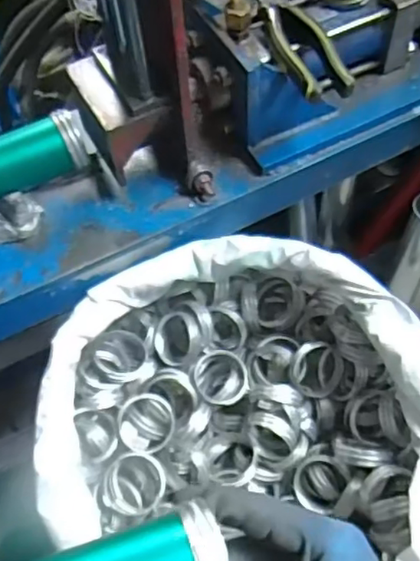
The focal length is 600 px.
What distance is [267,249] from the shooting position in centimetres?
59.5

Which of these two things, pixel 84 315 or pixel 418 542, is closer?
pixel 418 542

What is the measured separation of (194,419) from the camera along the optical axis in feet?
1.96

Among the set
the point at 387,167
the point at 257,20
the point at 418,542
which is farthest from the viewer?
the point at 387,167

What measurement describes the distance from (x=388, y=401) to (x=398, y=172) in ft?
1.84

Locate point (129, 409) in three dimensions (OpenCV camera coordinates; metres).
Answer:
(-0.081, 0.130, 0.601)

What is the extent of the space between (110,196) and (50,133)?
3.34 inches

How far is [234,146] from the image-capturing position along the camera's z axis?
0.63m

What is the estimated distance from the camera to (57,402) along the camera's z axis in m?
0.55

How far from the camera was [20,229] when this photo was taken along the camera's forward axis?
1.882 feet

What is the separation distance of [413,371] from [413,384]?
1.2cm

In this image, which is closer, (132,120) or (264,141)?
(132,120)

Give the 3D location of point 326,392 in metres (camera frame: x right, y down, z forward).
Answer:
(0.123, 0.118, 0.623)

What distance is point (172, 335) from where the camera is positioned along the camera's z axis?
0.67 meters

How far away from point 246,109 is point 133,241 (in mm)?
166

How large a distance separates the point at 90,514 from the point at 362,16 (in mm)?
543

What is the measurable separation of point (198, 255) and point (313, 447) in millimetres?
232

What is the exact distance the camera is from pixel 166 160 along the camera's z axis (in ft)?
2.02

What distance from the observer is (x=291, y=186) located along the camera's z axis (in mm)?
643

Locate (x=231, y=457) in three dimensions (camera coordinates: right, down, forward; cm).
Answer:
(2.3, 19.0, 63.1)

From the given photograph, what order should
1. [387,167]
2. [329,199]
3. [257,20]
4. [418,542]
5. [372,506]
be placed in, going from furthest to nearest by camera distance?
[387,167] > [329,199] > [257,20] > [372,506] > [418,542]

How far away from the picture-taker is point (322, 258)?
58.3 centimetres

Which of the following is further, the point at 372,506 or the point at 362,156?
the point at 362,156
